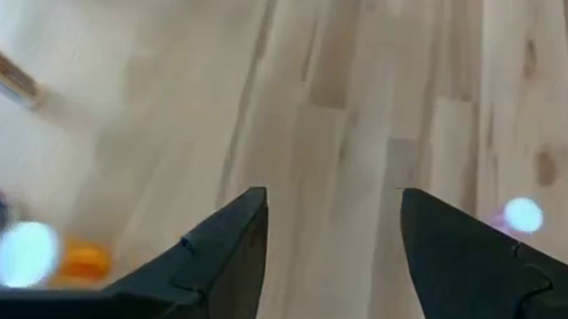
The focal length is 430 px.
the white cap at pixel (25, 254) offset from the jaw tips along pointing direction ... 4.9 centimetres
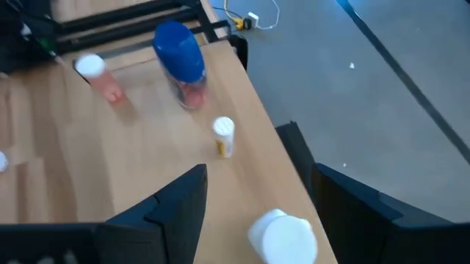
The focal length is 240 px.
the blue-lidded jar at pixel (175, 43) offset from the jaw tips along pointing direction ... 14.0 centimetres
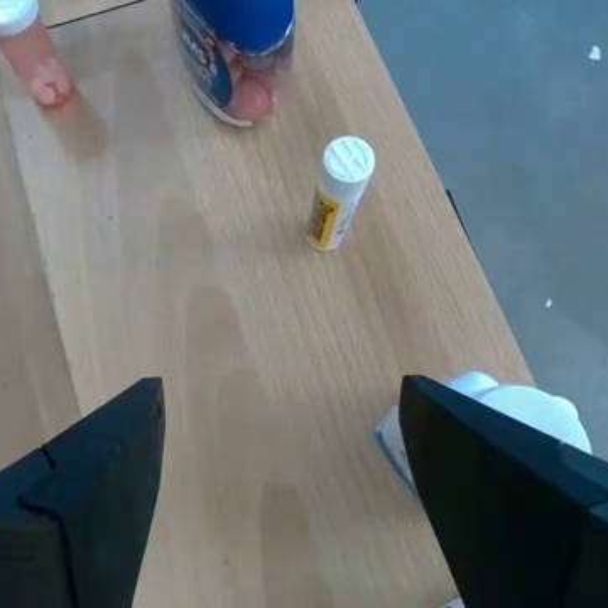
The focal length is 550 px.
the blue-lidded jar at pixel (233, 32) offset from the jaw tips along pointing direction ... 13.4 centimetres
